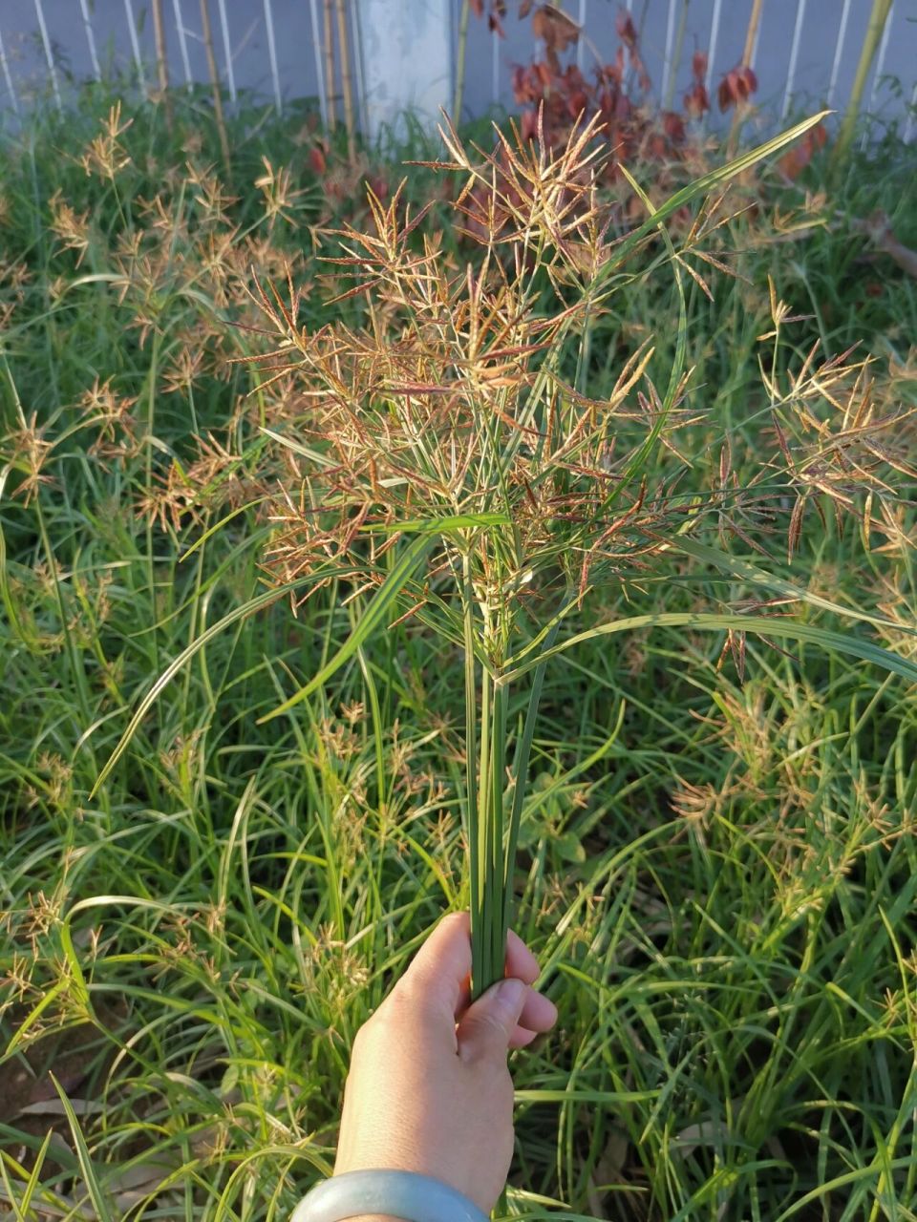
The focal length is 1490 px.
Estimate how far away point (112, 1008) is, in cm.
128.8
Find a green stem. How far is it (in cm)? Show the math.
Position in the image: (470, 751)
Edges: (466, 554), (474, 972)
Apparent size = sqrt((474 - 466)**2 + (972 - 554)**2) = 418 px
Physical size ~ 24.9 cm
Distance = focal length * physical size / apparent size = 1490 * 24.9 / 418 = 88.8 cm
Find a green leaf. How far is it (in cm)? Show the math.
Position in the image: (196, 649)
Edges: (91, 793), (354, 568)
Apparent size = sqrt((354 - 91)**2 + (793 - 568)**2) = 346 px
Physical size ~ 17.6 cm
Distance = focal length * physical size / apparent size = 1490 * 17.6 / 346 = 75.8 cm
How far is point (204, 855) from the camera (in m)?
1.249
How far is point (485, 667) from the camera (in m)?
0.860
